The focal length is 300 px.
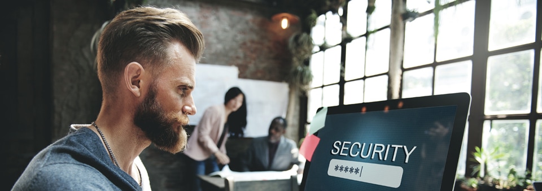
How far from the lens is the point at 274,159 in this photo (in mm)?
3607

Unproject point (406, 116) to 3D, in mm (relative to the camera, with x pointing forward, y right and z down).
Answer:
(616, 282, 44)

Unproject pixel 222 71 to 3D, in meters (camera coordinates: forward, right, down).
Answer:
(4.37, -0.72, -0.35)

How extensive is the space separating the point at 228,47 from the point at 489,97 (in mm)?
3284

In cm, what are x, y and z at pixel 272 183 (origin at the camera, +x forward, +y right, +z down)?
(166, 1, 50)

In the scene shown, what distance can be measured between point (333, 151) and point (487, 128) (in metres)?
2.16

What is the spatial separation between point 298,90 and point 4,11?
395 cm

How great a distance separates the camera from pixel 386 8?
328 centimetres

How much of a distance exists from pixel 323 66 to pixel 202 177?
255 cm

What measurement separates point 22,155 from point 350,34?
14.0ft

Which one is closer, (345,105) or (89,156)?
(89,156)

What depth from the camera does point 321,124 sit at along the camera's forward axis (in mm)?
824

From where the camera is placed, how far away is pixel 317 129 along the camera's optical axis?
32.6 inches

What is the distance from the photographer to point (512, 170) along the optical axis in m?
2.00

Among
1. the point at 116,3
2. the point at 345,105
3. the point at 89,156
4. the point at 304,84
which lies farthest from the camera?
the point at 304,84

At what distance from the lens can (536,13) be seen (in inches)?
78.8

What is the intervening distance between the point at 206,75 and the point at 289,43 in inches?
54.1

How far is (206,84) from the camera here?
4.23 m

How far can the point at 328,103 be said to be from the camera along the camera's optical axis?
4.25m

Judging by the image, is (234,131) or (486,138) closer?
(486,138)

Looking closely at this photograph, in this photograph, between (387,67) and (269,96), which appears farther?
(269,96)

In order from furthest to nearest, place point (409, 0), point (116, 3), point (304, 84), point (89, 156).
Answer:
point (304, 84), point (116, 3), point (409, 0), point (89, 156)

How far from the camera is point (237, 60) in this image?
14.8 feet
